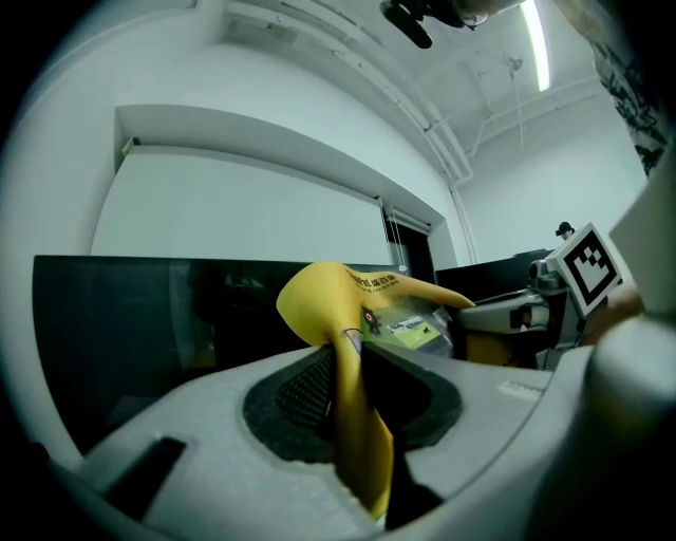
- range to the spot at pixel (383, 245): 34.3 in
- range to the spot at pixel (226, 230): 16.5 in
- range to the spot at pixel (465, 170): 73.4 in
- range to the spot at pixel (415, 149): 59.7 in
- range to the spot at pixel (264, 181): 20.6 in
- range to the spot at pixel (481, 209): 75.7 in
